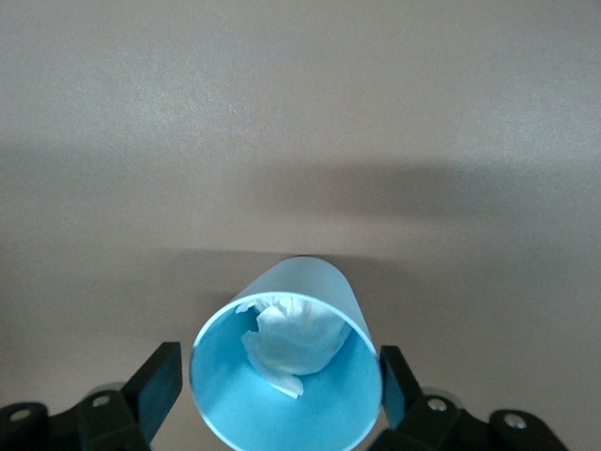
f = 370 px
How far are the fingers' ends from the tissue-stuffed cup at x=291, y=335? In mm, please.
about 18 millimeters

